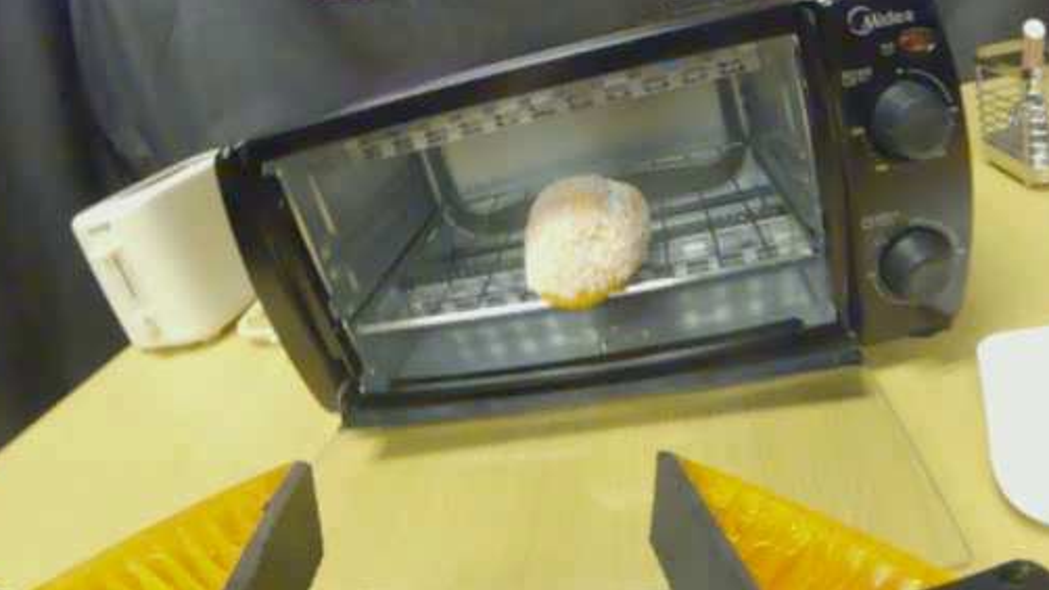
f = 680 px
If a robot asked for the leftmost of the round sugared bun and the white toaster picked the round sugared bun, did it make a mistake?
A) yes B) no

A) yes

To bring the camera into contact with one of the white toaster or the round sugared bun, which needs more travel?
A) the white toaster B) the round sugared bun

A) the white toaster

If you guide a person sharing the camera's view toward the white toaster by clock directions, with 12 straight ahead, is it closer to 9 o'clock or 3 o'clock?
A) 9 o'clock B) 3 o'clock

A) 9 o'clock

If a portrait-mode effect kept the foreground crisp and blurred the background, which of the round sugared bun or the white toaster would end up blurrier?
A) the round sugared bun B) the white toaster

B) the white toaster

